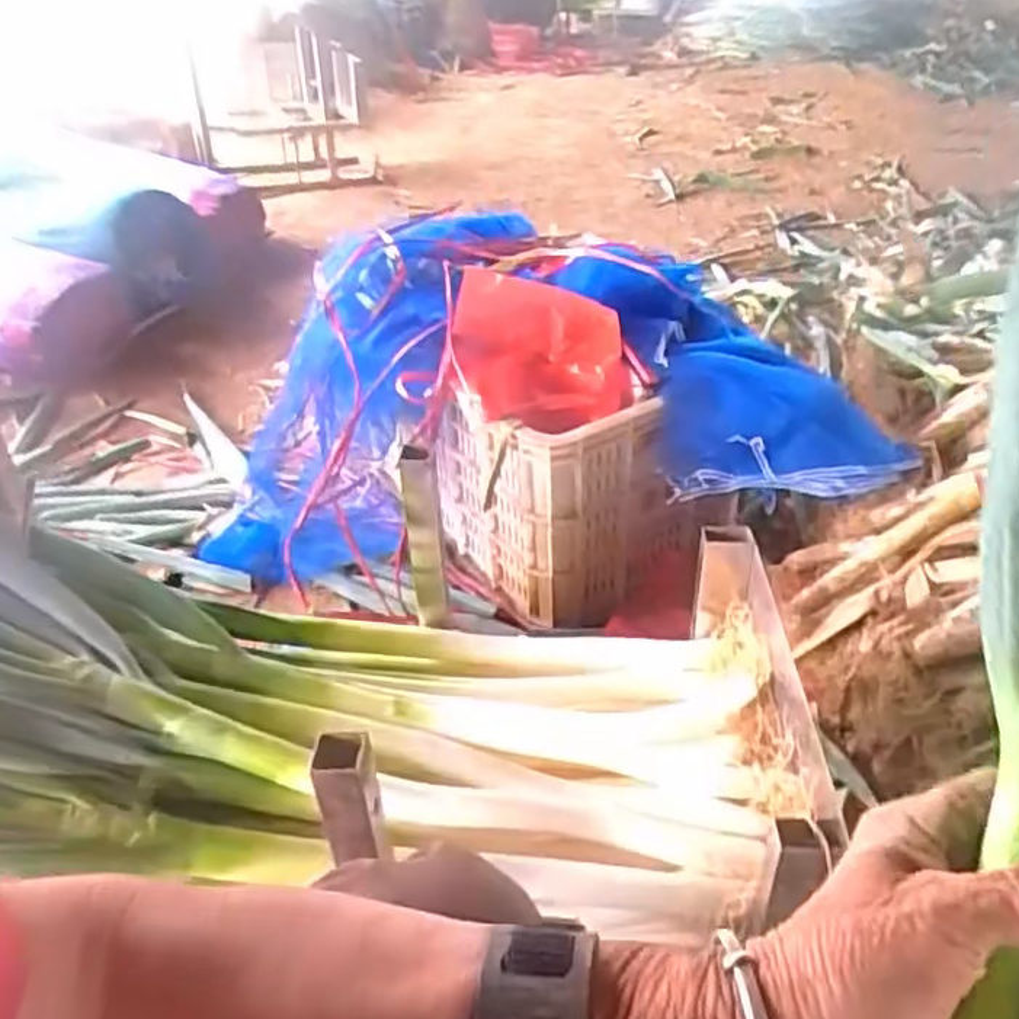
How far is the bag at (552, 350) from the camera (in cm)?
96.2
